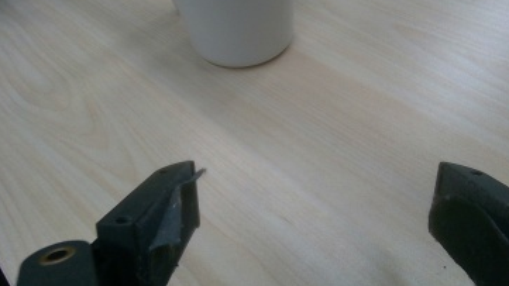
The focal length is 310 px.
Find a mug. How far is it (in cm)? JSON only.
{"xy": [237, 19], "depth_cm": 17.0}
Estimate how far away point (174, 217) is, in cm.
7.7
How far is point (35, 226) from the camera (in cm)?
14.0
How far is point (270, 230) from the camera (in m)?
0.13
